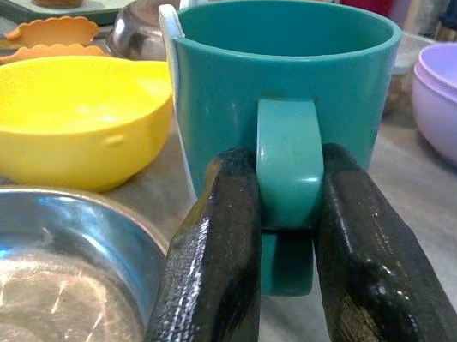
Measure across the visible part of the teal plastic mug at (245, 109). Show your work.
Physical span ≈ 7.4 cm
Edge pixels: (175, 100), (377, 127)
Span in pixels = √((377 - 175)² + (127 - 100)²) = 204 px
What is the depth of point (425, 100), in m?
0.271
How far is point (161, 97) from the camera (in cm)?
24.5
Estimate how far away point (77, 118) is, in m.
0.239
